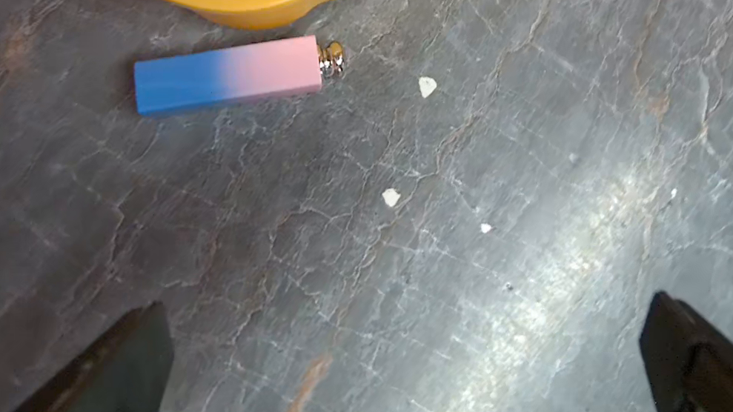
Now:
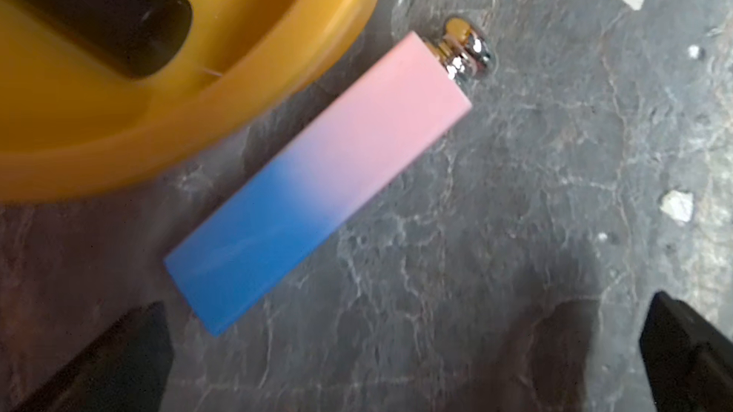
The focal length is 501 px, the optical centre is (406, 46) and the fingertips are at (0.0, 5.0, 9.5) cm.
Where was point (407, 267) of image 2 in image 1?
[245, 149]
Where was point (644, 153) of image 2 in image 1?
[389, 163]
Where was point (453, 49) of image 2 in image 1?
[328, 56]
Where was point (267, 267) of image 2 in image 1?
[182, 98]
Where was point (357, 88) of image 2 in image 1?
[272, 43]
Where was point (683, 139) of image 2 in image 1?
[410, 168]
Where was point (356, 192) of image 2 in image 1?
[246, 88]
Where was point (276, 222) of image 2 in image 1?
[197, 81]
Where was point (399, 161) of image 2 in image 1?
[274, 87]
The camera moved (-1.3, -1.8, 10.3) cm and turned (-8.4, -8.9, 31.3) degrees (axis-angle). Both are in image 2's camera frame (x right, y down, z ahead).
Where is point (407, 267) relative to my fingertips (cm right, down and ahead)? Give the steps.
Same point in image 1: (245, 149)
Lens distortion: small
Without the rotation = (245, 149) rotated by (8.4, 8.9, -31.3) degrees = (380, 120)
Shift in y = 120 − 267 = -147 px
Pixels from centre = 120 − 46 = 74 px
Depth = (focal length × move down − pixels from centre × move ahead) / shift = (501 × (-1.8) − 74 × 10.3) / (-147) = (-901.8 − 762.2) / (-147) = -1664 / (-147) = 11.3 cm
Right of the camera ≈ 0.0 cm
Down from the camera ≈ 4.7 cm
From the fingertips = (right, down, depth) − fingertips = (0.0, 4.7, 11.3) − (0.0, 5.0, 9.5) = (0.0, -0.3, 1.8) cm
Between the fingers? no
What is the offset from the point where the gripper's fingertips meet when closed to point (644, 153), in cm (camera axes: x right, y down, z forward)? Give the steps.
Same point in image 1: (389, 163)
Lens distortion: small
Without the rotation = (389, 163) rotated by (8.4, 8.9, -31.3) degrees = (507, 63)
Shift in x = 507 − 644 = -137 px
Pixels from centre = 507 − 406 = 101 px
Depth = (focal length × move right − pixels from centre × move ahead) / shift = (501 × (-1.3) − 101 × 10.3) / (-137) = (-651.3 − 1040.3) / (-137) = -1691.6 / (-137) = 12.3 cm
Right of the camera = (x − centre x) × depth / focal length = (644 − 406) × 12.3 / 501 = 5.8 cm
Down from the camera = (y − centre y) × depth / focal length = (153 − 46) × 12.3 / 501 = 2.6 cm
From the fingertips = (right, down, depth) − fingertips = (5.8, 2.6, 12.3) − (0.0, 5.0, 9.5) = (5.8, -2.4, 2.8) cm
Between the fingers? no
